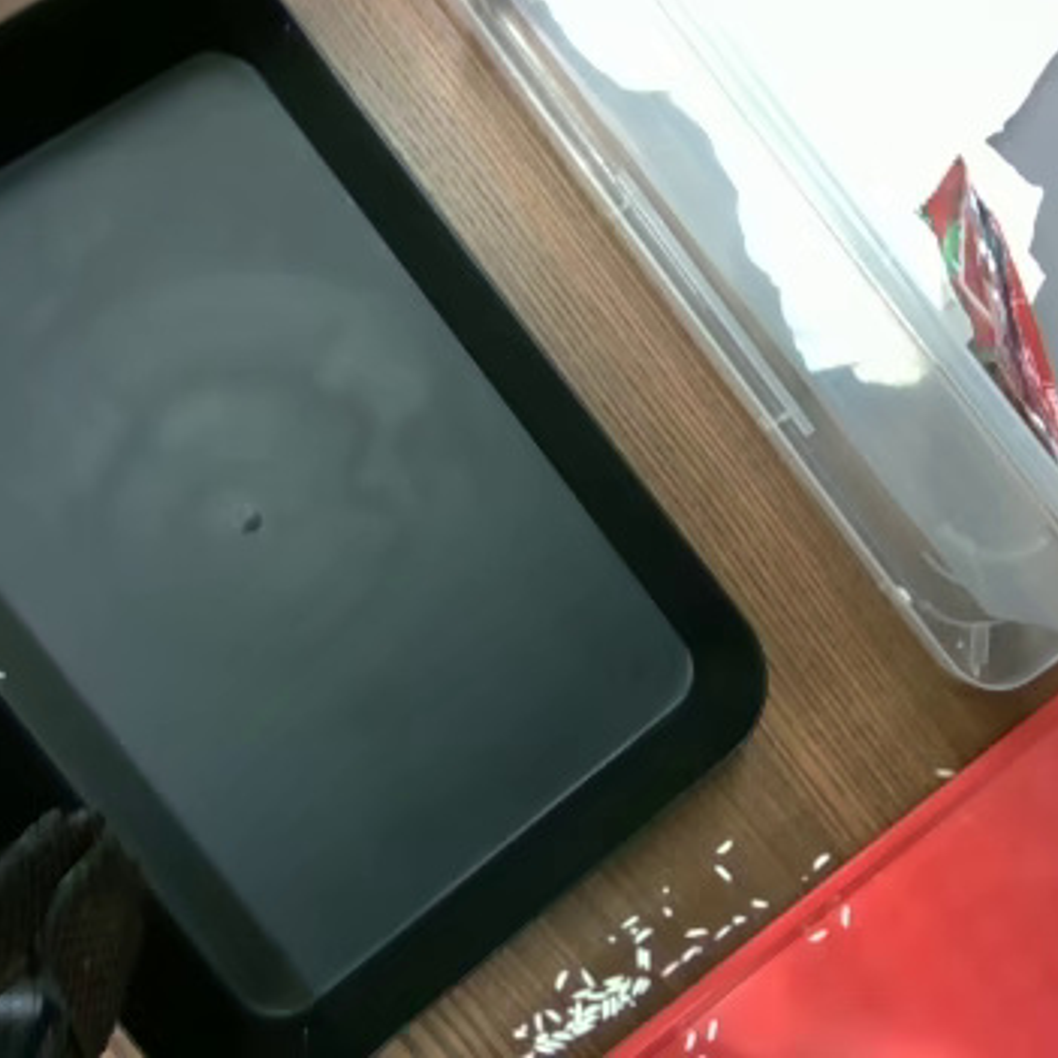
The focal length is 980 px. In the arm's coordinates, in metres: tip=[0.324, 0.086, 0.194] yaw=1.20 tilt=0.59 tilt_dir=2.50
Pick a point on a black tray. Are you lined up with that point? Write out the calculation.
Black tray: at (137, 441)
Where the gripper would land: (478, 700)
Error right in the picture ≈ -0.102 m
Error up in the picture ≈ 0.075 m
Picture right, in the arm's axes = (cos(yaw), sin(yaw)) = (cos(1.20), sin(1.20)) = (0.362, 0.932)
Picture up, in the arm's axes = (-sin(yaw), cos(yaw)) = (-0.932, 0.362)
Move = error right × picture right + error up × picture up = -0.102 × (0.362, 0.932) + 0.075 × (-0.932, 0.362) = (-0.107, -0.068) m
Target = tip + move = (0.324, 0.086) + (-0.107, -0.068) = (0.217, 0.018) m
Length of the move = √((-0.107)² + (-0.068)²) = 0.127 m
Lined up (within 0.02 m)? 0.127 ≥ 0.02, so no
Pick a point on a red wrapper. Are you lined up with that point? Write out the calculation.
Red wrapper: at (1008, 339)
Where the gripper would land: (478, 700)
Error right in the picture ≈ 0.140 m
Error up in the picture ≈ 0.104 m
Picture right, in the arm's axes = (cos(yaw), sin(yaw)) = (cos(1.20), sin(1.20)) = (0.362, 0.932)
Picture up, in the arm's axes = (-sin(yaw), cos(yaw)) = (-0.932, 0.362)
Move = error right × picture right + error up × picture up = 0.140 × (0.362, 0.932) + 0.104 × (-0.932, 0.362) = (-0.046, 0.168) m
Target = tip + move = (0.324, 0.086) + (-0.046, 0.168) = (0.278, 0.254) m
Length of the move = √((-0.046)² + 0.168²) = 0.174 m
Lined up (within 0.02 m)? 0.174 ≥ 0.02, so no
